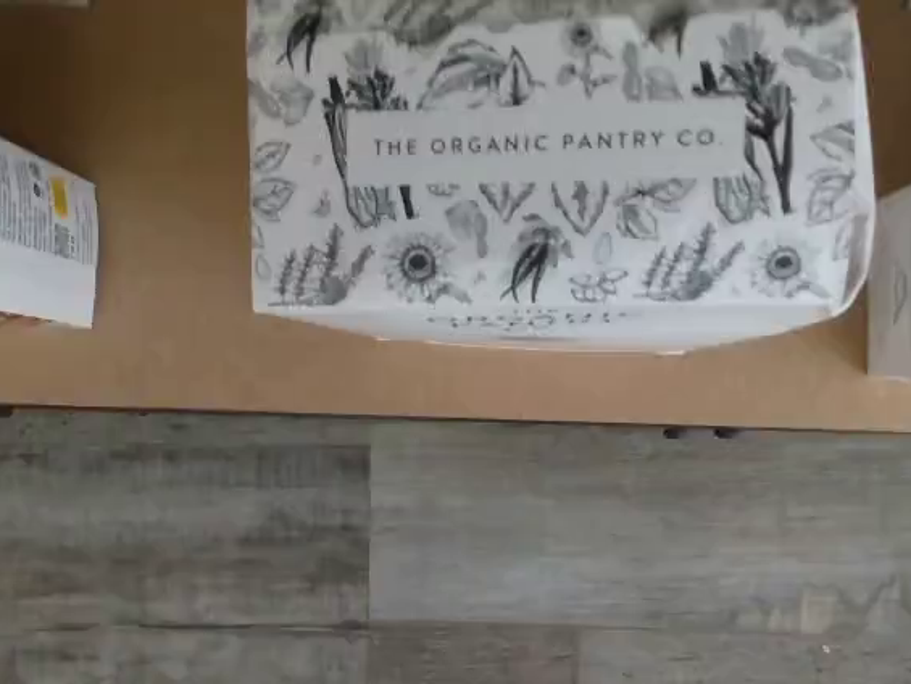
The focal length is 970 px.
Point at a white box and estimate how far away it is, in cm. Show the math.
Pixel: (486, 173)
Edge pixels: (252, 175), (871, 175)
Apparent span = 871 - 252 = 619 px
True span ≈ 12.0 cm
Distance from the camera = focal length * true span / apparent span = 970 * 12.0 / 619 = 18.8 cm
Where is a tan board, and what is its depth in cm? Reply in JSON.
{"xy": [124, 89], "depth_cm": 38.8}
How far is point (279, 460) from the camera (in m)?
0.460
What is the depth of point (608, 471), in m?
0.446
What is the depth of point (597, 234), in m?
0.189
